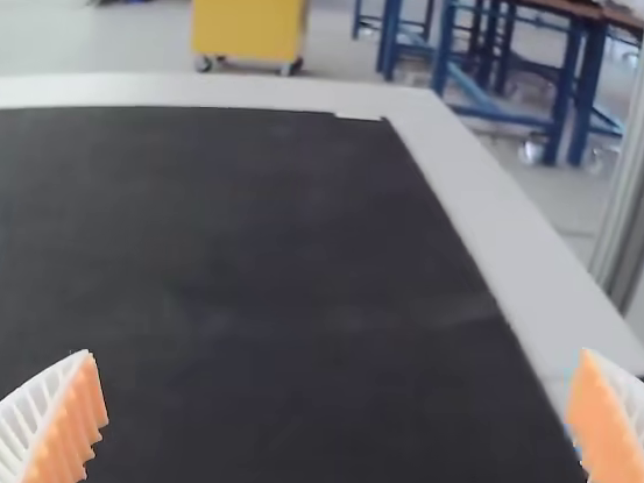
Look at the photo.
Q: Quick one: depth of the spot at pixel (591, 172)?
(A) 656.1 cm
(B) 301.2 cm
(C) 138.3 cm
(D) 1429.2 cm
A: (B)
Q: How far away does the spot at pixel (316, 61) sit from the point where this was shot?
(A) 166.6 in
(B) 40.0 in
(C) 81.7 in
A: (A)
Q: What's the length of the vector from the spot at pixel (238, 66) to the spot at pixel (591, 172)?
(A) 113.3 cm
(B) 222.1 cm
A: (B)
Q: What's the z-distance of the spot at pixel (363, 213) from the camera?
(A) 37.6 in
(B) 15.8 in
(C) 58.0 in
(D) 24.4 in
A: (D)
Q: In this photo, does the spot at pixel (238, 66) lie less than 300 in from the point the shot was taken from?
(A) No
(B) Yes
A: (B)
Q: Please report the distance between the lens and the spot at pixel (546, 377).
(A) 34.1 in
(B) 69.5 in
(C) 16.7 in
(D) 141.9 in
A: (C)
